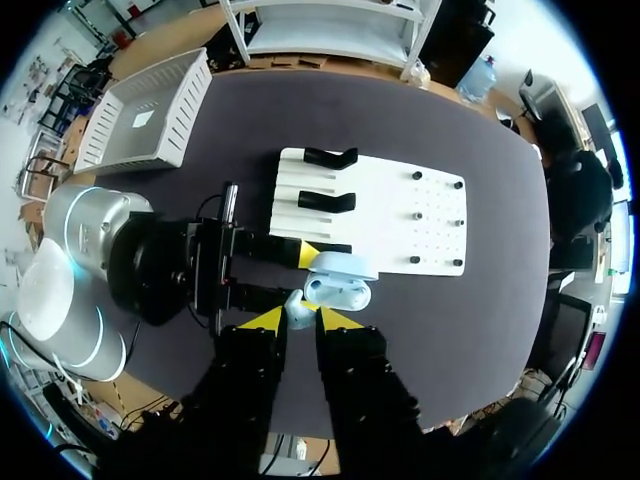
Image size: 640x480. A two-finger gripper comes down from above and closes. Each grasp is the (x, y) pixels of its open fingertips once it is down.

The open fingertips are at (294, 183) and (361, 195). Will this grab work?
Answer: No

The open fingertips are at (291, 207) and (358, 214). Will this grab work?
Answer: Yes

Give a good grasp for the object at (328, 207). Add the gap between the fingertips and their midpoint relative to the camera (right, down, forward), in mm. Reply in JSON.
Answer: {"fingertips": [[290, 201], [359, 211]], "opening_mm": 89, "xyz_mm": [23, -34, 266]}

